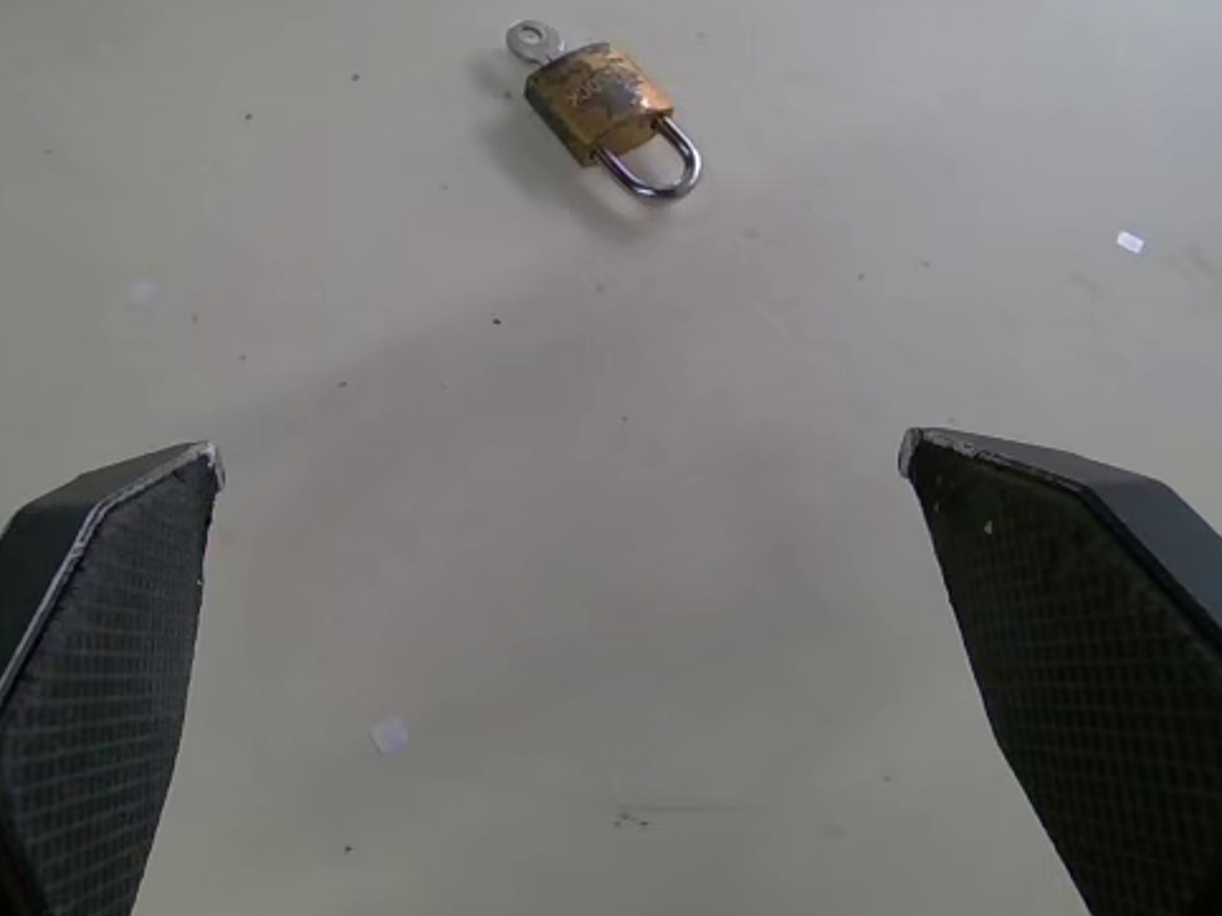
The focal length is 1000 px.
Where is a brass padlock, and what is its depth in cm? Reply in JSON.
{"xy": [603, 107], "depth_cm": 20.9}
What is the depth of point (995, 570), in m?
0.09
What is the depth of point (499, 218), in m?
0.20
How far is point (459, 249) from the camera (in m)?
0.20
